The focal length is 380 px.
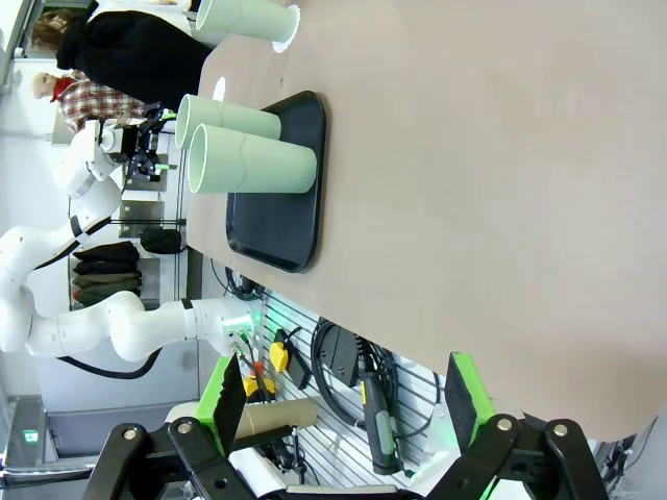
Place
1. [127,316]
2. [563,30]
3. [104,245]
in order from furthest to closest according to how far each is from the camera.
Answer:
[104,245] > [127,316] > [563,30]

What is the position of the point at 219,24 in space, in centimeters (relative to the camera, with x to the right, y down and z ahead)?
(-18.3, -37.2, 49.5)

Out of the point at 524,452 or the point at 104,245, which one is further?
the point at 104,245

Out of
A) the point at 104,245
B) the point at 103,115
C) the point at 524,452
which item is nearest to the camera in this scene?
the point at 524,452

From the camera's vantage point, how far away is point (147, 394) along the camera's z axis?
162.47 inches

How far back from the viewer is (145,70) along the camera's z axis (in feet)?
5.006

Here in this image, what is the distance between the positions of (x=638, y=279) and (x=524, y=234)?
0.327 feet

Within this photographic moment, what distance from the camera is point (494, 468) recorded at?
0.080 m

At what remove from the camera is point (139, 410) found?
13.486ft

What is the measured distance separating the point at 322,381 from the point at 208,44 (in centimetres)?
180.2

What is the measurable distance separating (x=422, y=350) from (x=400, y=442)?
1.029 ft

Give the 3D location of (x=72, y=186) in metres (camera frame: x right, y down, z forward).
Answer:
(-0.526, -0.146, 0.617)

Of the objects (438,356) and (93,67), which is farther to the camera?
(93,67)

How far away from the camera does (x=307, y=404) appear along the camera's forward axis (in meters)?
0.785

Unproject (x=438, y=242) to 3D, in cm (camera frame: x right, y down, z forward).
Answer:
(9.6, -1.6, 34.4)

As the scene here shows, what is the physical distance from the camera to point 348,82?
1.468 ft

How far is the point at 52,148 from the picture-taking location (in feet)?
10.085

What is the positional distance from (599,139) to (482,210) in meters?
0.120

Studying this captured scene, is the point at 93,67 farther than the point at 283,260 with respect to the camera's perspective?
Yes

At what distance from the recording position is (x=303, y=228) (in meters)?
0.532

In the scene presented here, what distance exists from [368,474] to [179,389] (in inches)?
174.00

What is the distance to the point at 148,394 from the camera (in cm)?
413.2

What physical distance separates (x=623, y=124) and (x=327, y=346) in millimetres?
628
